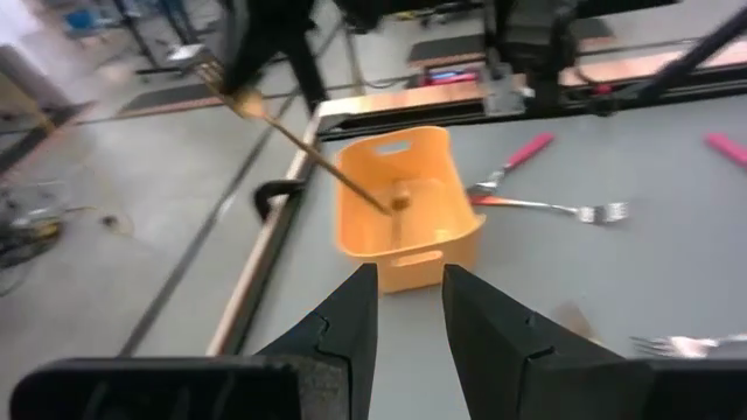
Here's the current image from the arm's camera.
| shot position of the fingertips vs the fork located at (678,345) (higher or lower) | higher |
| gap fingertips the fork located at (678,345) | 0.317 metres |
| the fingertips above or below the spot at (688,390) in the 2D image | above |
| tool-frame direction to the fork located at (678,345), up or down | down |
